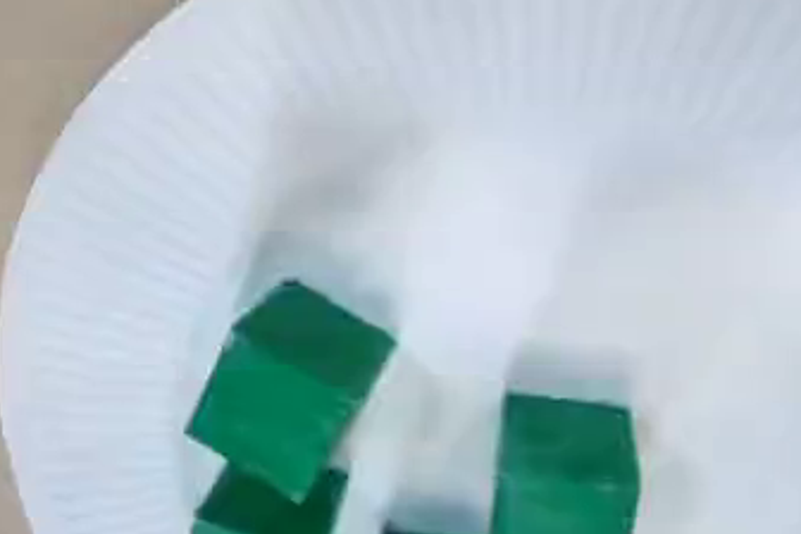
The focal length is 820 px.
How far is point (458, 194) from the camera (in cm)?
12.4
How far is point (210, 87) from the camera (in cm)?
11.9
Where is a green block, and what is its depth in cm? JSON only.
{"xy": [299, 365], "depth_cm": 11.9}
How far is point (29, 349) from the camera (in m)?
0.145
